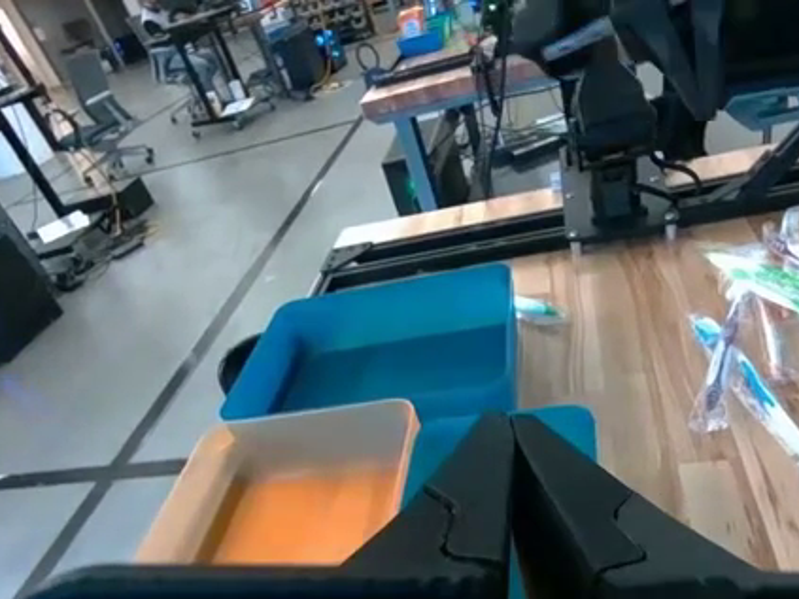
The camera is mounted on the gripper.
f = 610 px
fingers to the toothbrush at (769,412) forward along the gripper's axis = 31 cm.
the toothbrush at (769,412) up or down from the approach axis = Down.
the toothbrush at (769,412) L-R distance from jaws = 22 cm right.
